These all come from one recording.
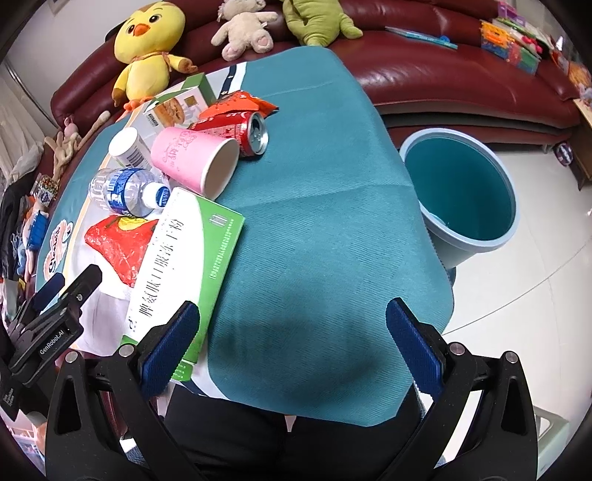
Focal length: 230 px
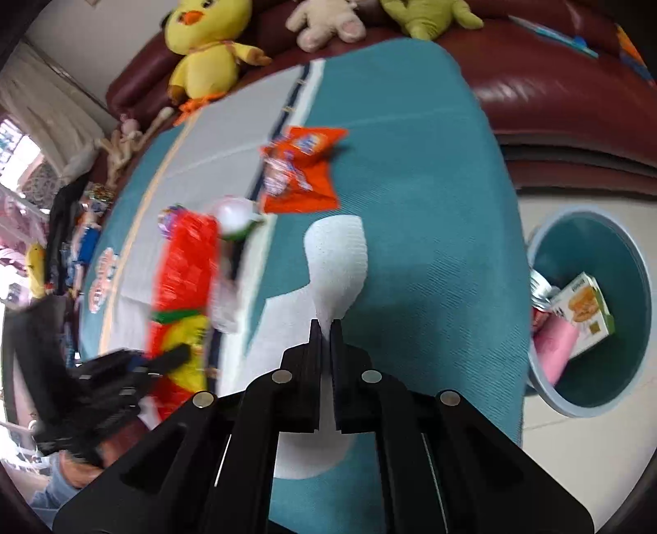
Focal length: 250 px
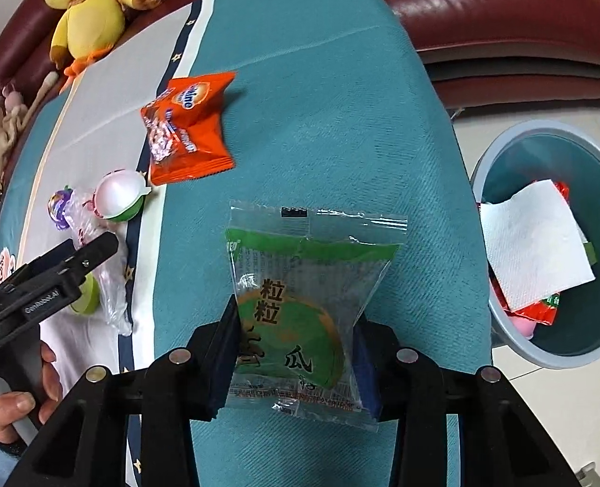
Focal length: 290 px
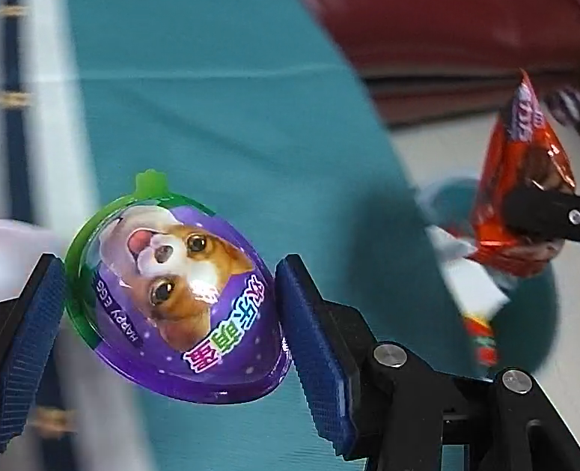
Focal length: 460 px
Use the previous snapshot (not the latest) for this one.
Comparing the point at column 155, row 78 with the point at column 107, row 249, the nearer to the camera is the point at column 107, row 249.
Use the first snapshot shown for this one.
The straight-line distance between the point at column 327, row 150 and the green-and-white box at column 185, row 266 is 19.7 cm.
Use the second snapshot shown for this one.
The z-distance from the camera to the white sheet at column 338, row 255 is 13.1 cm.
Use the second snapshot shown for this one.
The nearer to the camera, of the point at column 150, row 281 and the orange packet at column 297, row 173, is the orange packet at column 297, row 173.
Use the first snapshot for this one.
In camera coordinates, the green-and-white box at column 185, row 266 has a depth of 17.3 cm.
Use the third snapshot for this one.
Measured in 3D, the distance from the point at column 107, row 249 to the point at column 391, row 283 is 19.5 cm.
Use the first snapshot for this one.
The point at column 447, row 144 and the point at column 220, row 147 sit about 39.1 cm from each other.
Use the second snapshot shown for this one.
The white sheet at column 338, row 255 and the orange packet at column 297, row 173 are 11.2 cm apart.
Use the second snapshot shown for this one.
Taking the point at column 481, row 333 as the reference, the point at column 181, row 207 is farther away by 19.5 cm.
